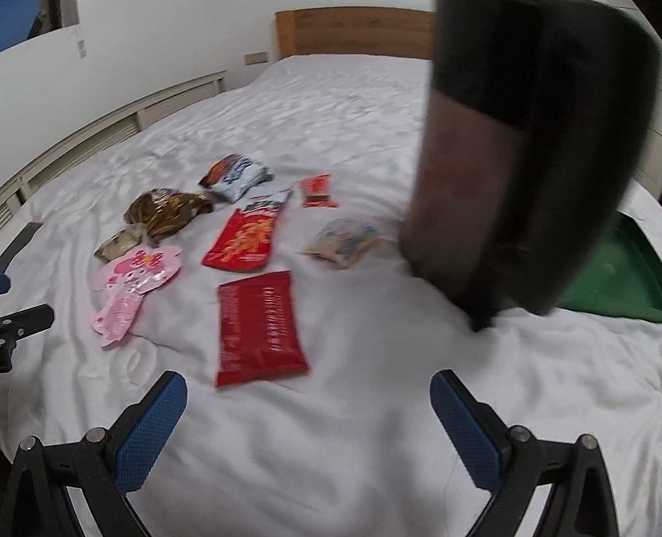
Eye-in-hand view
(1) How far does the spot at <197, 154> lie from the point of view of this shot? Measure in inches. Roughly is fine.
Solution: About 16 inches.
(2) What's the depth of the spot at <161, 512> in this frame? Measure in inches. Roughly is fine.
Solution: About 3 inches.
(3) Estimate how far from the lens the spot at <72, 234> is. Measure in inches. Roughly is fine.
Solution: About 10 inches.
(4) Is it the spot at <366, 127> or the spot at <116, 300> that's closer to the camera?
Solution: The spot at <116, 300>.
(5) In three-dimensional space, how far apart are the spot at <72, 234> and the spot at <254, 73>? Measure in inches. Roughly is fine.
Solution: About 76 inches.
(6) Roughly how far is the spot at <197, 154> from the spot at <116, 300> in the actual scene? Measure in inches. Roughly is fine.
Solution: About 11 inches.
(7) Depth estimate for the spot at <254, 73>, please. Measure in inches. Roughly is fine.
Solution: About 64 inches.
(8) I'm checking: the spot at <274, 448> further than 2 inches from the camera?
Solution: Yes.
